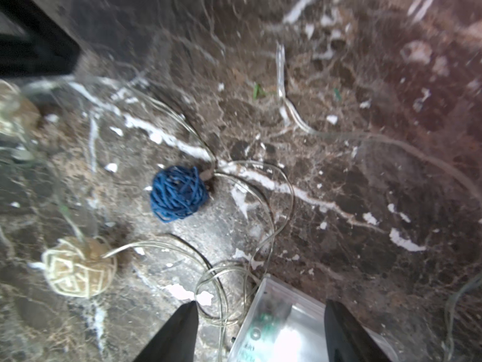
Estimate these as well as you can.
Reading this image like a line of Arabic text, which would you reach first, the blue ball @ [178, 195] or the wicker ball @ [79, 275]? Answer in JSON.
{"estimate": "the blue ball"}
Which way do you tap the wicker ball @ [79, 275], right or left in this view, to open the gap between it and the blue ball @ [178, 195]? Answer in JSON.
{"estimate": "left"}
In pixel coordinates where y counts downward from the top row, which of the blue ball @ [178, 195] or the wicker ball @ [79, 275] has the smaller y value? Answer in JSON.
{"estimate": "the blue ball"}
